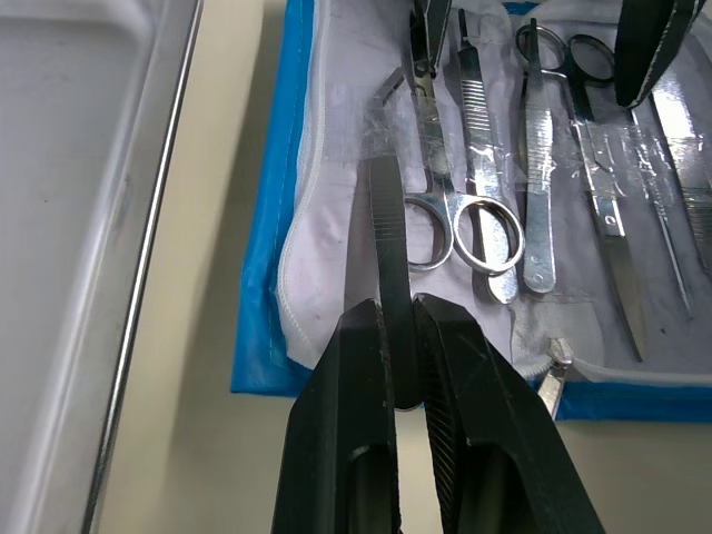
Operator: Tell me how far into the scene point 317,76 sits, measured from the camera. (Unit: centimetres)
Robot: 16.0 cm.
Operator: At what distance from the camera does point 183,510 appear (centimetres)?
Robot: 11.2 cm.
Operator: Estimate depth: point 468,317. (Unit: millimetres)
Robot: 83 mm.
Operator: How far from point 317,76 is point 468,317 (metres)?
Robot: 0.117 m.
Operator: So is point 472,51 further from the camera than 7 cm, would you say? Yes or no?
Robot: Yes.
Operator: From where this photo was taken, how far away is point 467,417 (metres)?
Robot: 0.062 m.
